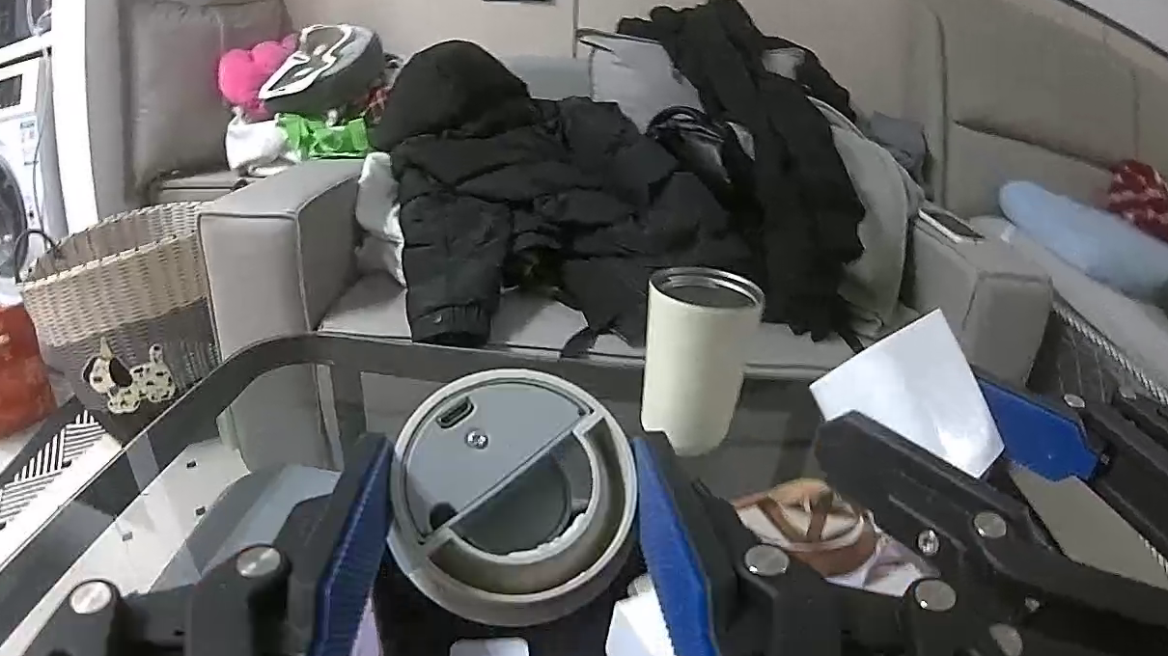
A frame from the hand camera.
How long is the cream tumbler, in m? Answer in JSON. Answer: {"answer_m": 0.147}
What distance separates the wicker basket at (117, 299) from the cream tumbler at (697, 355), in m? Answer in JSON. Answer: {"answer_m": 1.000}
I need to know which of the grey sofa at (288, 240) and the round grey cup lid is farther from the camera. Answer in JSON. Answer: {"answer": "grey sofa"}
